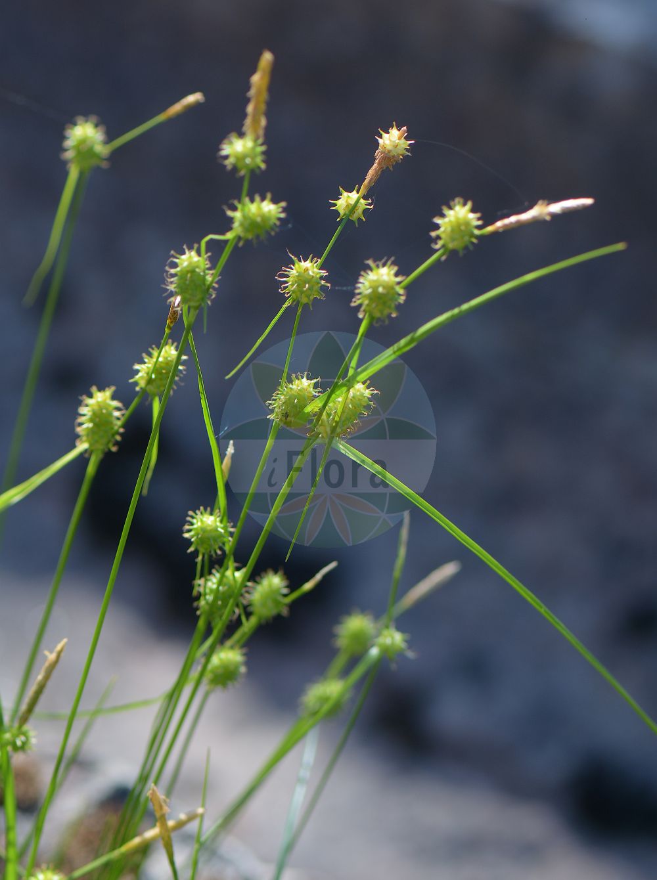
**Question:** Determine the distance from point [320, 431] to the spiky green fruit head at [100, 421]. Tell me briefly.
**Answer:** Roughly 1 inch in a straight line.

**Question:** Tell me how far into the scene the spiky green fruit head at [100, 421] sits, measured from the camera. Tell me briefly.
**Answer:** Approximately 5 inches.

**Question:** What's the distance from my viewpoint to the green stem at [105, 603]? Tell me briefly.
**Answer:** 5 inches.

**Question:** Work out how far point [194, 278] is from the camera's viewpoint. Tell me briefly.
**Answer:** Around 4 inches.

**Question:** How much distance separates the camera from point [325, 430]? Tell me briefly.
**Answer:** It's about 4 inches away.

**Question:** Less than 2 inches from the camera: is that where point [320, 431] is? Answer yes or no.
**Answer:** No

